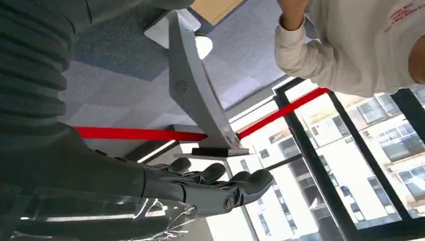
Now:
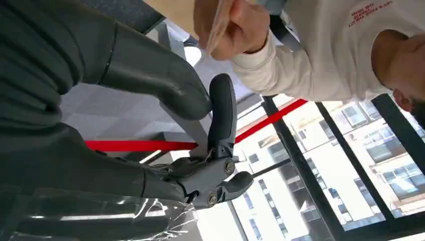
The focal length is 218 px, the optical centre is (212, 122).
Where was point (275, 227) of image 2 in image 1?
[285, 223]
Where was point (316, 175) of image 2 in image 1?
[329, 172]
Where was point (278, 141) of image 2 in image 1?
[289, 136]
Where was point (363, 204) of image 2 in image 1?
[377, 203]
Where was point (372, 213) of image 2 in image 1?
[385, 213]
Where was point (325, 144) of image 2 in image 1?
[338, 140]
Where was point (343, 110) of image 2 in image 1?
[358, 106]
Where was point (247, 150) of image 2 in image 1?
[258, 145]
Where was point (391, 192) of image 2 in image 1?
[407, 192]
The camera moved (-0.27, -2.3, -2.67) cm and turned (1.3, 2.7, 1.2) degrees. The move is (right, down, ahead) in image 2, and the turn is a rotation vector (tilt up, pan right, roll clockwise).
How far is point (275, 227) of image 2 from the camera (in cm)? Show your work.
Same point in image 1: (285, 223)
Lens distortion: small
Corrected for the turn = (285, 223) rotated by (-1.3, -2.7, -1.2) degrees = (277, 226)
Parallax in x = 277 - 275 = 2 px, too small to triangulate
Depth: about 340.6 cm
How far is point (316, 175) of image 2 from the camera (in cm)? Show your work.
Same point in image 1: (329, 172)
Lens distortion: small
Corrected for the turn = (329, 172) rotated by (-1.3, -2.7, -1.2) degrees = (318, 174)
Parallax in x = 318 - 316 = 2 px, too small to triangulate
Depth: about 311.7 cm
